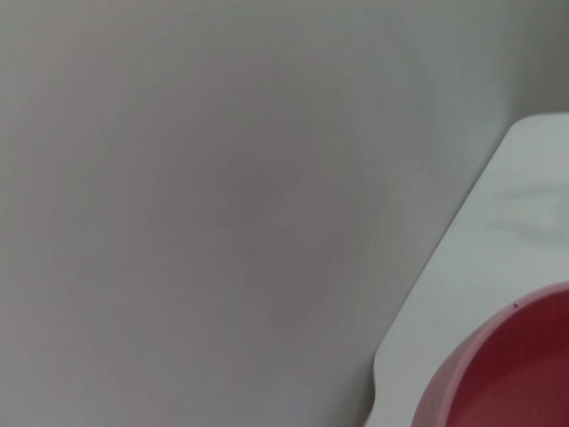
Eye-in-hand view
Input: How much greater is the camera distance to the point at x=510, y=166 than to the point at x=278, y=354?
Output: 0.201 metres.
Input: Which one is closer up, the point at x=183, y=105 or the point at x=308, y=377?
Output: That's the point at x=183, y=105.
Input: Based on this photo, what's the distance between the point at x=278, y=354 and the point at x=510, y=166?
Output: I get 0.357 metres.
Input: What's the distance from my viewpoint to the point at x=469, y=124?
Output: Around 0.581 metres.
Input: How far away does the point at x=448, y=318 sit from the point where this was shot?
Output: Around 0.468 metres.
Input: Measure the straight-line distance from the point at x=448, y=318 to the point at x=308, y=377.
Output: Looks like 0.138 metres.
